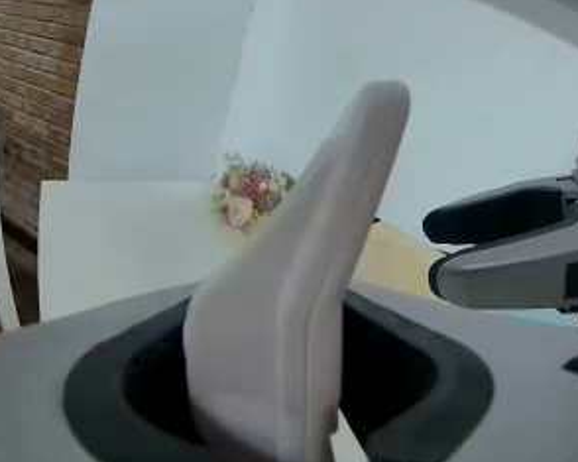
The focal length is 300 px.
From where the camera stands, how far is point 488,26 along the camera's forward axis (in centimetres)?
53.2

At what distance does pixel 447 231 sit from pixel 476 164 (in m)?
0.649

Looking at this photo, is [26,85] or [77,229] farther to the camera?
[26,85]

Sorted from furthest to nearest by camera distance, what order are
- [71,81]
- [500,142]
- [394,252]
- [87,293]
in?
[71,81] → [500,142] → [394,252] → [87,293]

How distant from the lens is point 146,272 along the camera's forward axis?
0.327m

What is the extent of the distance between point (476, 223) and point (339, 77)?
1.913 feet

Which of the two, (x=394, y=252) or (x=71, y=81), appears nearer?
(x=394, y=252)

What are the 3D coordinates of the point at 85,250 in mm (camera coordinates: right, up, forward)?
(-235, -36, 314)

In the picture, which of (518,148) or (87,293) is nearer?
(87,293)

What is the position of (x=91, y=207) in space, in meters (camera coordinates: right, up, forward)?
(-0.282, 0.019, 0.379)

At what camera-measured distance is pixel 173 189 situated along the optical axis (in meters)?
0.502

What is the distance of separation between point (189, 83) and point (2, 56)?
1.038 meters

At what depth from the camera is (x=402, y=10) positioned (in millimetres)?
548

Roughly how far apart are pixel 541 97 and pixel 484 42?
0.224 metres

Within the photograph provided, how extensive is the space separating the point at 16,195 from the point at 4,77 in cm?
52.6

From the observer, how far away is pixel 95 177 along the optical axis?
2.193 feet

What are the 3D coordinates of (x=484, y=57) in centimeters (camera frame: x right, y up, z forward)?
(50.1, 39.1, 57.2)

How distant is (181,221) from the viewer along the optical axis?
433 millimetres

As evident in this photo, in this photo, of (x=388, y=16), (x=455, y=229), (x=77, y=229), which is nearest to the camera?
(x=455, y=229)

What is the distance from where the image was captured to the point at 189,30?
1.548ft

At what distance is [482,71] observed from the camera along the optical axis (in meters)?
0.589

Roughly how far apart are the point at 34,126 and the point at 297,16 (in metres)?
1.062

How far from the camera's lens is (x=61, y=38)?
2.250 feet
